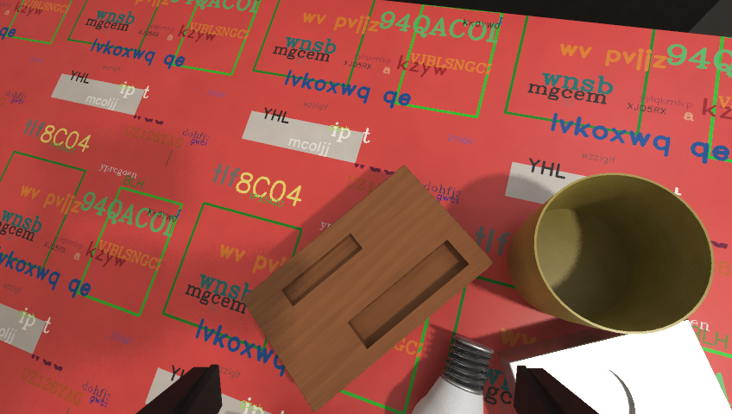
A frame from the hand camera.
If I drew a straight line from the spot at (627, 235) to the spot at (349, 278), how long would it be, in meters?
0.17m
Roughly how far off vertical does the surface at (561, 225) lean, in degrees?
90°
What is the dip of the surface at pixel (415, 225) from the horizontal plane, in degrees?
0°
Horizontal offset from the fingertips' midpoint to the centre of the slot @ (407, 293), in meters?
0.02m
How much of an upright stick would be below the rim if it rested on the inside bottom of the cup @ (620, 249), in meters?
0.07m
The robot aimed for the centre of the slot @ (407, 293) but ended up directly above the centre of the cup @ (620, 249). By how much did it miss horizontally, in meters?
0.10m
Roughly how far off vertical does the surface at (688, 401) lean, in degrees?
90°
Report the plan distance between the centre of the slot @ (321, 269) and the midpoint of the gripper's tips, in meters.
0.06m
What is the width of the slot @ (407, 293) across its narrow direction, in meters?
0.02m
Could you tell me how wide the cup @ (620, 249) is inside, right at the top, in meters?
0.07m
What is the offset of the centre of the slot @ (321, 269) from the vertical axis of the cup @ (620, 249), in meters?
0.16m
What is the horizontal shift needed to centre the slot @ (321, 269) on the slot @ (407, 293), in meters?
0.05m
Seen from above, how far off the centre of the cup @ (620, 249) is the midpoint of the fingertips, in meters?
0.11m
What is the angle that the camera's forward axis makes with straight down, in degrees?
17°
